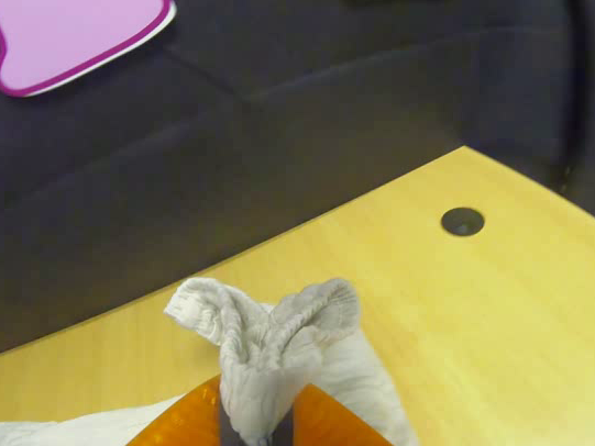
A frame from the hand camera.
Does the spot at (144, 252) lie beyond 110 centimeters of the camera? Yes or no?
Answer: no
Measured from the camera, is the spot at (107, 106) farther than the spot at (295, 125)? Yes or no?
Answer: no
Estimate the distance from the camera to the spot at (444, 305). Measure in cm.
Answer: roughly 38.3 centimeters
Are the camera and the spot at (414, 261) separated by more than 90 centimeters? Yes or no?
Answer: no
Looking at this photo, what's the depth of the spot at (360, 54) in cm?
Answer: roughly 40.1 centimeters
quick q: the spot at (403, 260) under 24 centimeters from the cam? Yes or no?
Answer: no
